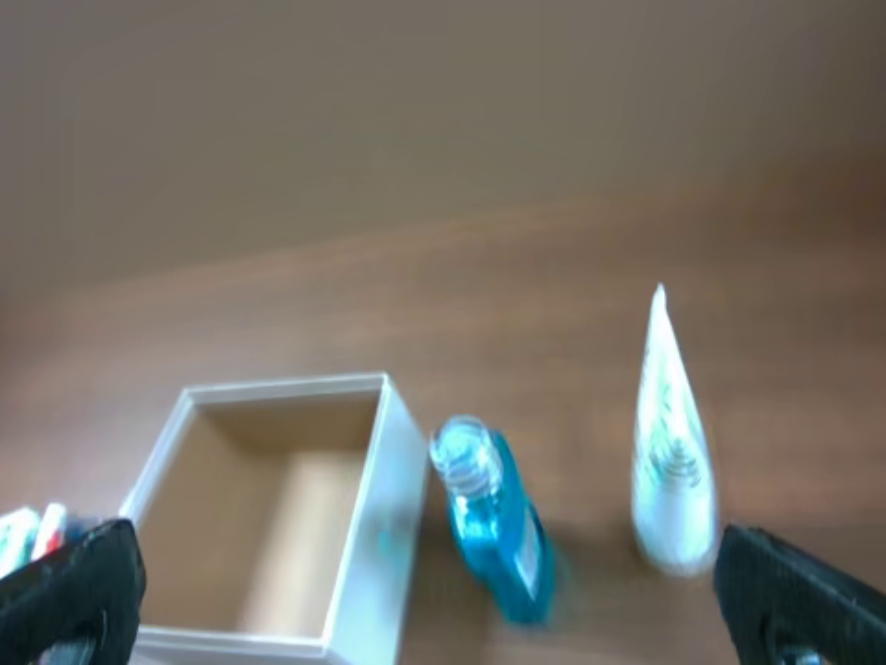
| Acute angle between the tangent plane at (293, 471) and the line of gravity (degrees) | 89 degrees |
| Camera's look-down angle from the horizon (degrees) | 45 degrees |
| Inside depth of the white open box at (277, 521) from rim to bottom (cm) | 10.1 cm |
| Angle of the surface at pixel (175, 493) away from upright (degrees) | 0 degrees |
